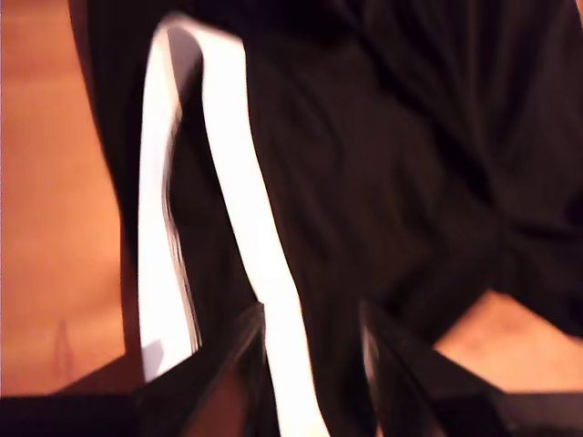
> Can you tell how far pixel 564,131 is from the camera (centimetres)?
34.6
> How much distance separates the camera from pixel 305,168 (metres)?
0.272
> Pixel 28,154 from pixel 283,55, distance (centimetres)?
17.1
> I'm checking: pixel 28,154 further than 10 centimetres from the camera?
yes
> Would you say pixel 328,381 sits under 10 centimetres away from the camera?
no
